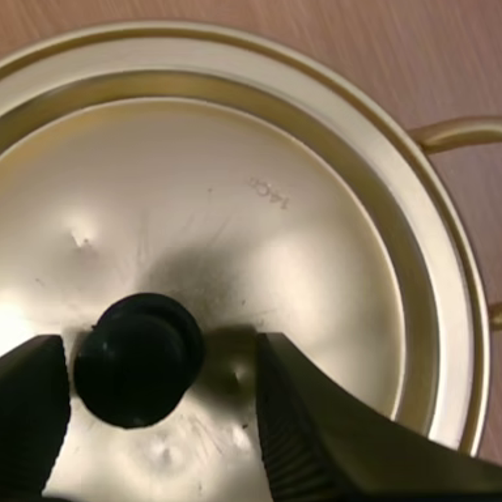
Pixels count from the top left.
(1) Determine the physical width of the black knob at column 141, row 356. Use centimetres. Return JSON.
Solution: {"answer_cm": 2.3}
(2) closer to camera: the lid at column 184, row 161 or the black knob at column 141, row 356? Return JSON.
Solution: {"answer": "black knob"}
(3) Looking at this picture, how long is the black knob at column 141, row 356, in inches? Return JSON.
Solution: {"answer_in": 1.3}
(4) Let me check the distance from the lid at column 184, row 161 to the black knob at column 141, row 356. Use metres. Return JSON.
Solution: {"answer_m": 0.057}
